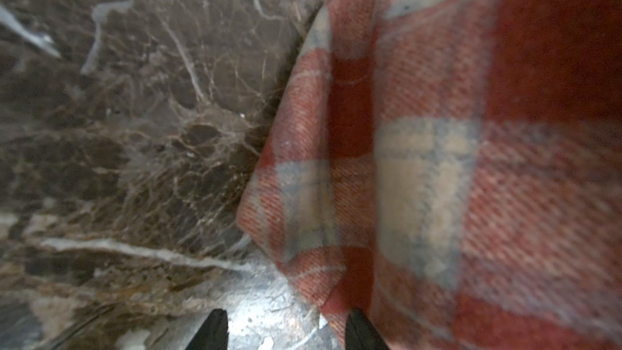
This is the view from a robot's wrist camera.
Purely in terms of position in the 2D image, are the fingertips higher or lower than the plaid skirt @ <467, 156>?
lower
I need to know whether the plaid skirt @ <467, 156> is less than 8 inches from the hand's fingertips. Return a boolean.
true
